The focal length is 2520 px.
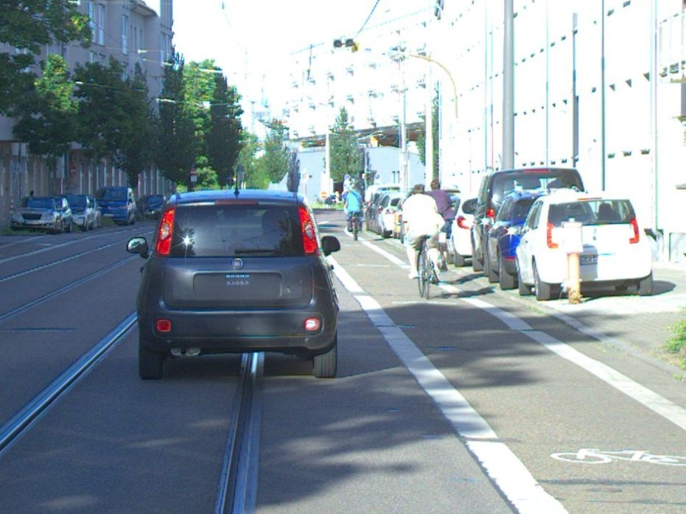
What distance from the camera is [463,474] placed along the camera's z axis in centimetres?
1341

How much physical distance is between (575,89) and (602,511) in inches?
2135

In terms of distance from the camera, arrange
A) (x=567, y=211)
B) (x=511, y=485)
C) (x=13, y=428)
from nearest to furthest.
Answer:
(x=511, y=485) < (x=13, y=428) < (x=567, y=211)

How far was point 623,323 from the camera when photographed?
28.4 m

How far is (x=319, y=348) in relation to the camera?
65.3 feet

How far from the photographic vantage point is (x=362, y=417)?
53.8 feet

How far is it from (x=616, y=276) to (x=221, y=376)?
51.7ft

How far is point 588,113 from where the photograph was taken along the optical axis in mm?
63581

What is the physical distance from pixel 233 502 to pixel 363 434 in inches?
130

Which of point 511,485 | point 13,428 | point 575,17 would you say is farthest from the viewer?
point 575,17

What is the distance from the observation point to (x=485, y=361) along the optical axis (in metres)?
22.0

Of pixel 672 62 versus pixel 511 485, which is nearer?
pixel 511 485

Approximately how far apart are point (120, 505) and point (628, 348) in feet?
44.2

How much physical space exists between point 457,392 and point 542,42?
56450mm

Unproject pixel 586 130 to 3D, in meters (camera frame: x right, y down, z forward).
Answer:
(6.16, -3.16, 63.75)

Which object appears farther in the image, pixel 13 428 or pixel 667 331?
pixel 667 331

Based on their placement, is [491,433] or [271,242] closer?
[491,433]

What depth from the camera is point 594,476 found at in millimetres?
13646

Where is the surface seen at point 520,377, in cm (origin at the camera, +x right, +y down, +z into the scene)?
(143, 96, 2030)

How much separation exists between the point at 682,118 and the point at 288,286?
29167 mm

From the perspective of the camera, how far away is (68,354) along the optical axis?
2232 centimetres

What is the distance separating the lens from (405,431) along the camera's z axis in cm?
1560

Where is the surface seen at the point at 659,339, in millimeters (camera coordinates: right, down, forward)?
(3207, 834, 25620)
